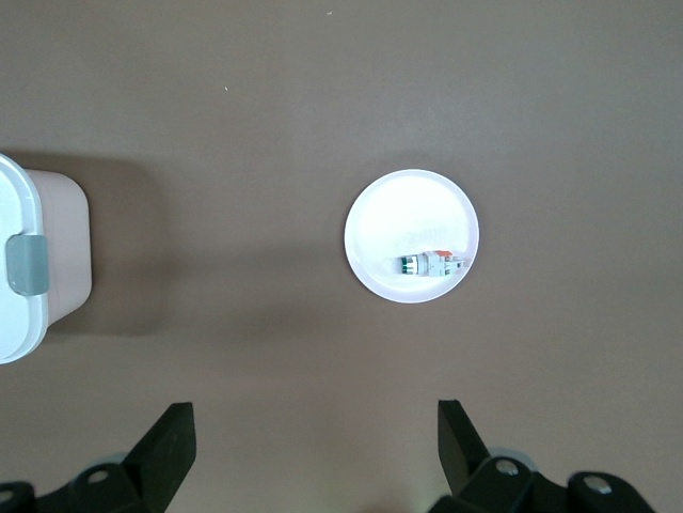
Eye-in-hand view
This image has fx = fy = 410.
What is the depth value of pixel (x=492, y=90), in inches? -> 21.7 inches
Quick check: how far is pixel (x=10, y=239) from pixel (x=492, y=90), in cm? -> 59.9 centimeters
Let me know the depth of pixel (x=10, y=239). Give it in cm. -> 42.7 centimeters
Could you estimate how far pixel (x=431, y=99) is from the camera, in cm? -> 55.4 centimeters
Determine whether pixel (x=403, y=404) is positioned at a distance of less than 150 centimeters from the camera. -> Yes
